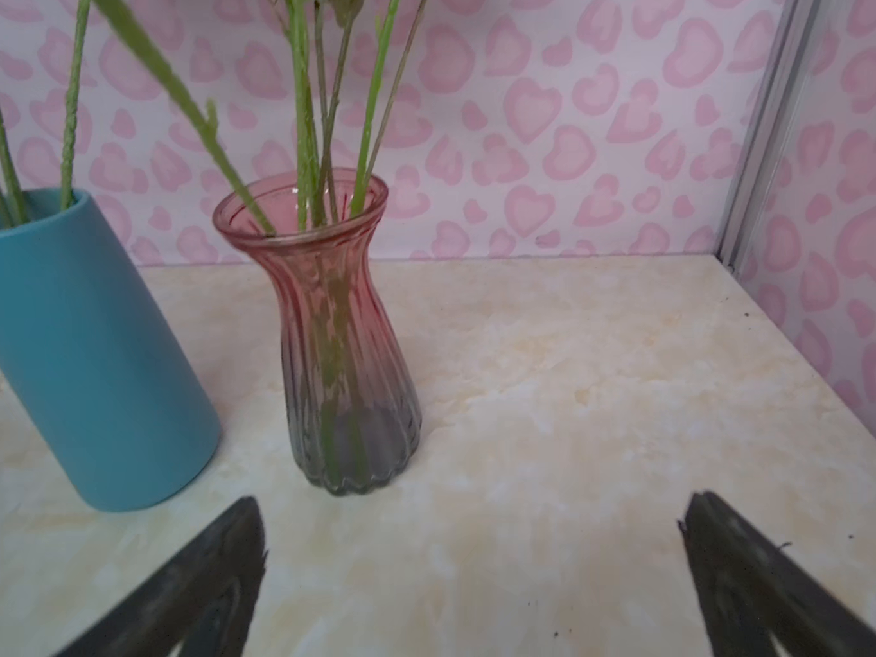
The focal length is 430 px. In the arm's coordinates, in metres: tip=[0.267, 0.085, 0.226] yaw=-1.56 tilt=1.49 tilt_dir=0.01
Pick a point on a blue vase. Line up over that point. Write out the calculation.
Blue vase: at (74, 354)
Spot straight below the gripper: below the image
Offset right in the image ≈ -0.240 m
Offset up in the image ≈ 0.147 m
Image right, in the arm's axes = (cos(yaw), sin(yaw)) = (cos(-1.56), sin(-1.56)) = (0.011, -1.000)
Image up, in the arm's axes = (-sin(yaw), cos(yaw)) = (1.000, 0.011)
Move = offset right × image right + offset up × image up = -0.240 × (0.011, -1.000) + 0.147 × (1.000, 0.011) = (0.144, 0.242) m
Target = tip + move = (0.267, 0.085) + (0.144, 0.242) = (0.411, 0.327) m
Distance to move = √(0.144² + 0.242²) = 0.282 m
Lined up to begin with (within 0.02 m)? 0.282 ≥ 0.02, so no
